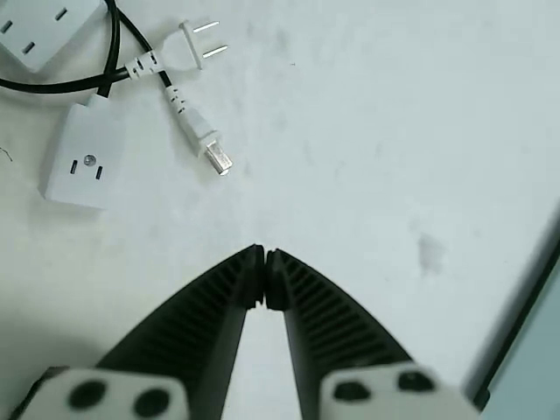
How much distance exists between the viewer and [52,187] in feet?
0.604

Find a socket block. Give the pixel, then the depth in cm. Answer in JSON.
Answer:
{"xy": [83, 157], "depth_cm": 18.8}

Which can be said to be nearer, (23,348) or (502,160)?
(23,348)

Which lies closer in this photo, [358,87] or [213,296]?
[213,296]

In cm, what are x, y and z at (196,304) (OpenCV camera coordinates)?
(-2.4, 2.4, 10.2)

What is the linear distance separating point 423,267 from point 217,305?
0.615 ft

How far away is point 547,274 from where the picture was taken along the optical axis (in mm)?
274

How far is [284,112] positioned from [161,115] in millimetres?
67

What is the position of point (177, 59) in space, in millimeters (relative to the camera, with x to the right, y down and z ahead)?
(-56, -74, 196)

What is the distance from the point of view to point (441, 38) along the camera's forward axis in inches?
9.10

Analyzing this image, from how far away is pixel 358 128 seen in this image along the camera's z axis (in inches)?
9.14

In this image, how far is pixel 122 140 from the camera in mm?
197

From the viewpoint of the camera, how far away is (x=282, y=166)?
228mm

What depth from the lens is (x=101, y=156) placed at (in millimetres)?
193

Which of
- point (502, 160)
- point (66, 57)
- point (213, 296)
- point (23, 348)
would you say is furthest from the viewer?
point (502, 160)

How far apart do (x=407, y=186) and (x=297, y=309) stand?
16.4 cm

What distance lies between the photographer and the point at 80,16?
17.9cm

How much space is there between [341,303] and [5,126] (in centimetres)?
19.8
